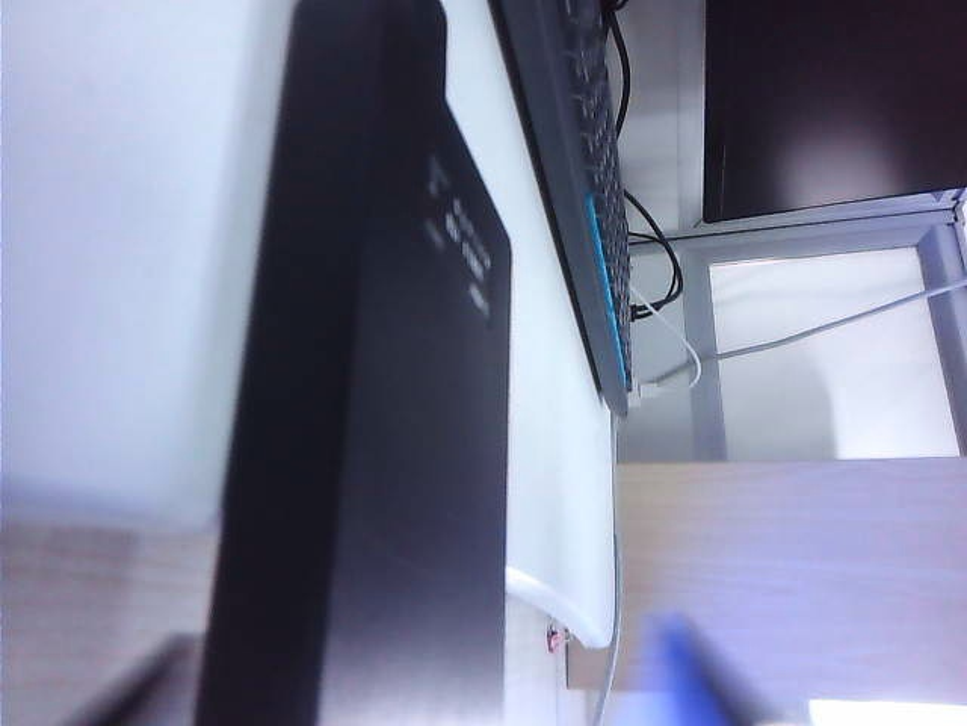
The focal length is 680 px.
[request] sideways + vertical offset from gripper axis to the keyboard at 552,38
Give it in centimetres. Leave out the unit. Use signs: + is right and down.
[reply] (2.5, -6.4)
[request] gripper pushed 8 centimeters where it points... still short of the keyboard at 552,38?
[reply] yes
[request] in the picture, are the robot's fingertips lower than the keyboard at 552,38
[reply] yes
